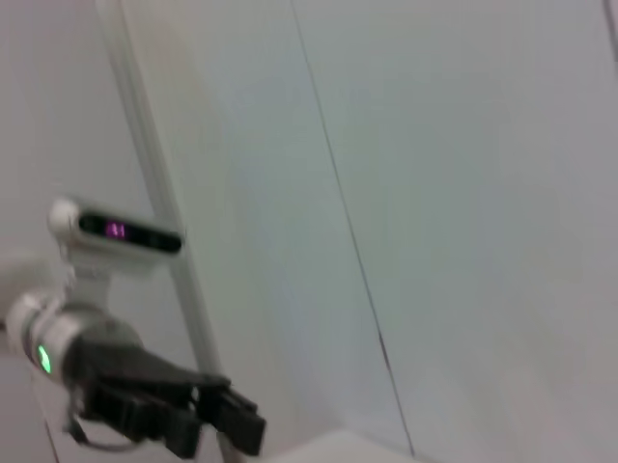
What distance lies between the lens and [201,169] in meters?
1.162

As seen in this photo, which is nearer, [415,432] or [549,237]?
[549,237]

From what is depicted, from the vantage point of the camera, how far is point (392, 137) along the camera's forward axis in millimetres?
627

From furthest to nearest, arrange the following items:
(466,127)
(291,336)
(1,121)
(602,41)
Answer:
(1,121) → (291,336) → (466,127) → (602,41)

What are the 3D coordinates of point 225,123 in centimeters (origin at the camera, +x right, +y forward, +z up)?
(-15.3, 99.3, 18.7)

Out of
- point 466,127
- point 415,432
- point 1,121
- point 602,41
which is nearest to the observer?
point 602,41

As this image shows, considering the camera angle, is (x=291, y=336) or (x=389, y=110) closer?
(x=389, y=110)

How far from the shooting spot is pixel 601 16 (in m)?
0.406

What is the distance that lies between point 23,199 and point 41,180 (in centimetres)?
5.8

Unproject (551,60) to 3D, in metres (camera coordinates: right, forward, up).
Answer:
(0.178, 0.446, 0.131)

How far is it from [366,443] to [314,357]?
0.518ft

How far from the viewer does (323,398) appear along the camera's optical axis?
0.949 meters

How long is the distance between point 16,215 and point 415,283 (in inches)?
42.92

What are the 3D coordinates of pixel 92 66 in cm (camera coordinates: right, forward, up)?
(-52.6, 138.8, 39.5)

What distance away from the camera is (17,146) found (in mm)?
1373

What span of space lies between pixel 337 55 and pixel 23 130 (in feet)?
3.281

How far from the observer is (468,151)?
1.768 feet

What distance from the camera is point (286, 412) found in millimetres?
1104

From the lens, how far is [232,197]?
1.069m

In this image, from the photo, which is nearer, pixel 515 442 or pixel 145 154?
pixel 515 442

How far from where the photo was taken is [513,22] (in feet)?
1.524

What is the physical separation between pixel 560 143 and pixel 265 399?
2.896 ft

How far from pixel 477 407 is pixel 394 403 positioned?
0.536ft
